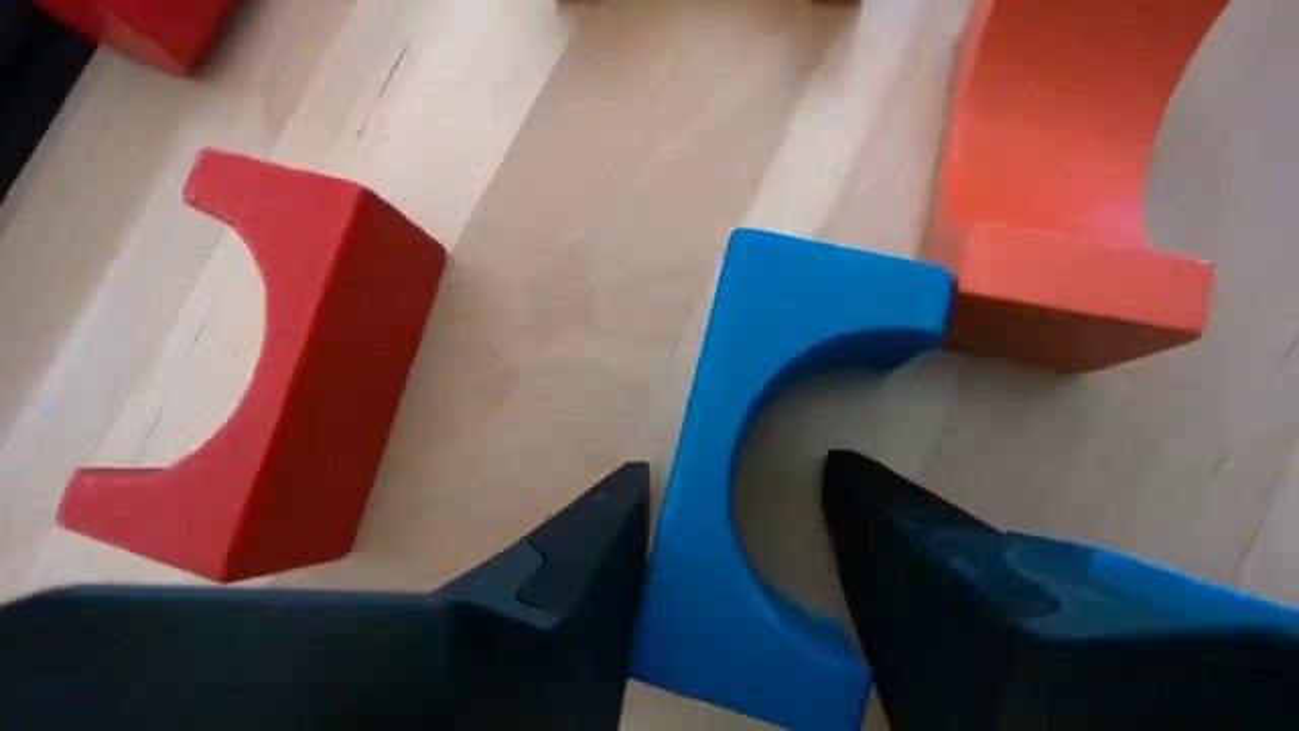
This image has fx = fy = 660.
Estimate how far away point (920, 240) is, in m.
0.113
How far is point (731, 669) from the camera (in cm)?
8.1
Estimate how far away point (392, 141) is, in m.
0.130
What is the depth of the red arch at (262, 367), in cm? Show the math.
Actual size ~ 5.9 cm
Edges: (190, 571), (331, 177)
Size in the image = sqrt((331 - 190)**2 + (571 - 177)**2) = 418 px
Distance = focal length * actual size / size in the image = 660 * 5.9 / 418 = 9.3 cm
